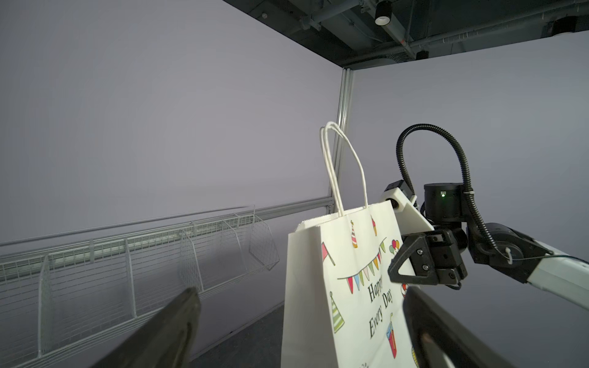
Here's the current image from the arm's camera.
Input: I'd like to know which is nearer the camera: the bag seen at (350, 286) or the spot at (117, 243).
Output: The bag seen at (350, 286)
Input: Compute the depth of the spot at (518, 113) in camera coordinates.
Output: 55.6cm
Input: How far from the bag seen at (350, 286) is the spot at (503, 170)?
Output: 67.1cm
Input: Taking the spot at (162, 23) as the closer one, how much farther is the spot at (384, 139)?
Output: 36.5cm
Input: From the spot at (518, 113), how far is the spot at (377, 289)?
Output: 67.2cm
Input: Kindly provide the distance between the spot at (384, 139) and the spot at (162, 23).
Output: 75.0cm
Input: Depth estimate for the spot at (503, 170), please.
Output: 57.9cm
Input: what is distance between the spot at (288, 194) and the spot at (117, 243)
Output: 50.2cm
